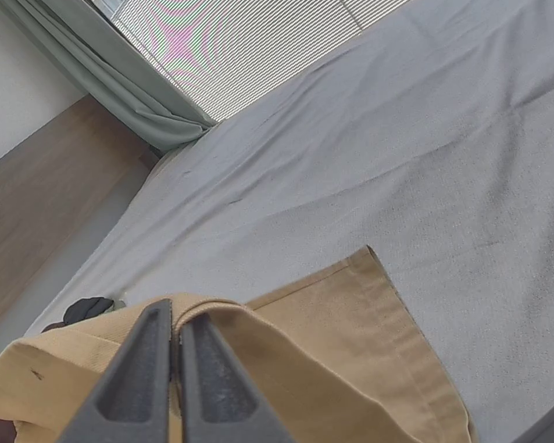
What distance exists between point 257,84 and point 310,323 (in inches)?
41.51

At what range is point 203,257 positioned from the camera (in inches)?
20.47

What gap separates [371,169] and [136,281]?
1.602ft

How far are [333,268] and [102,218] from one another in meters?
1.023

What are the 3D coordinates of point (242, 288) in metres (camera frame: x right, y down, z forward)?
(-0.043, 0.089, 0.412)

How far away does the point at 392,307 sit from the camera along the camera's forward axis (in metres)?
0.275

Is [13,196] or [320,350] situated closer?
[320,350]

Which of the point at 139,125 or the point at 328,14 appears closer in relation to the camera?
the point at 328,14

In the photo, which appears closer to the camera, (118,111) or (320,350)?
(320,350)

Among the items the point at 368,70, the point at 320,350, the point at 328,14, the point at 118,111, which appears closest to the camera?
the point at 320,350

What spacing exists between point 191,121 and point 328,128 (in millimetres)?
803

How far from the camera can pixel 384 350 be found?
251 mm

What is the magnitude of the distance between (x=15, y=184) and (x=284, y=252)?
0.987 metres

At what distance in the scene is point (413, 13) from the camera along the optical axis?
683mm

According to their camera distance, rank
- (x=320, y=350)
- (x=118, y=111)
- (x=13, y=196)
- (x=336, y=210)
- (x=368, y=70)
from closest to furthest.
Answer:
(x=320, y=350), (x=336, y=210), (x=368, y=70), (x=13, y=196), (x=118, y=111)

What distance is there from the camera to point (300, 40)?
100.5cm

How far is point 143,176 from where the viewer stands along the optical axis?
1.268 m

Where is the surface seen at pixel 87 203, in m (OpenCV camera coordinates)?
(-0.719, -0.042, 1.012)

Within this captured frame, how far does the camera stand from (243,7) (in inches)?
36.38

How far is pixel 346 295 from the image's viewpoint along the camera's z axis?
31.1cm

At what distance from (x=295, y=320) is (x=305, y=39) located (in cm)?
101.4

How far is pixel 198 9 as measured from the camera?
93.5cm

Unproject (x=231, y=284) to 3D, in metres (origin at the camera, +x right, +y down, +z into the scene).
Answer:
(-0.060, 0.089, 0.430)
